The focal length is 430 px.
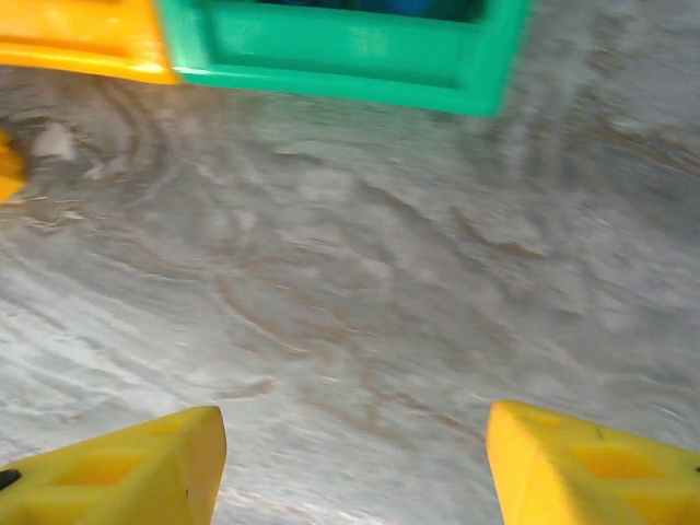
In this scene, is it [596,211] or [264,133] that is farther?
[264,133]

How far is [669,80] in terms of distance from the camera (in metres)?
0.169

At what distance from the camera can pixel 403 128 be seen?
7.12 inches

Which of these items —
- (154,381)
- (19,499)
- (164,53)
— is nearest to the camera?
(19,499)

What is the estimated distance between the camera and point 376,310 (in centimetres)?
17.4

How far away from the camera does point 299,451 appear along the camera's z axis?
0.172 meters

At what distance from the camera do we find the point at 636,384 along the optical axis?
15.9 centimetres

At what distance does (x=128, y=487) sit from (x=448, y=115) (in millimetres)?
168

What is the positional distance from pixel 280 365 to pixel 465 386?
0.075 m

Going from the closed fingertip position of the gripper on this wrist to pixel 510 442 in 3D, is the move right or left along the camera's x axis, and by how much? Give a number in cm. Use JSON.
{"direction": "right", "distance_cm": 2.9}

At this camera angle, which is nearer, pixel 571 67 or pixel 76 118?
pixel 571 67

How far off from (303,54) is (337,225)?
66mm

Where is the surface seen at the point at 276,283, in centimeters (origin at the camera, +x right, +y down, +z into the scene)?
(-3.2, 0.9, 18.1)

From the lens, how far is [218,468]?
0.090 metres

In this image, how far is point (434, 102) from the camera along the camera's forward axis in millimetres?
149

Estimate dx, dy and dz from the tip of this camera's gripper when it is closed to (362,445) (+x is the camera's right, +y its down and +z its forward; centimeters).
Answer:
(0.3, 3.7, 7.6)

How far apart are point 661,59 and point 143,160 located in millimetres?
224

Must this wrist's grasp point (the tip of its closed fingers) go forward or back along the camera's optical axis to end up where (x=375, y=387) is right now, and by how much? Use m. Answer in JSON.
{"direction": "forward", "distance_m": 0.078}

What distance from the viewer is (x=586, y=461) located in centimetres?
7.1

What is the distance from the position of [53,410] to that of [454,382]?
0.175m

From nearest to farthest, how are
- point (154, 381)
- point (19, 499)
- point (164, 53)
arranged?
point (19, 499) → point (164, 53) → point (154, 381)

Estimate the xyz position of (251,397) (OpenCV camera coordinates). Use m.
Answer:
(-0.042, 0.056, 0.177)

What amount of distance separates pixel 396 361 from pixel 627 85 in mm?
145

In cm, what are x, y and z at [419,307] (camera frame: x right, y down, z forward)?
(2.7, 1.8, 17.2)

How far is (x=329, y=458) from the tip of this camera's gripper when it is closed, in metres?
0.089

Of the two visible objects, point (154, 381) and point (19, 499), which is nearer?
point (19, 499)

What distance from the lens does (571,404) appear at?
0.161 metres
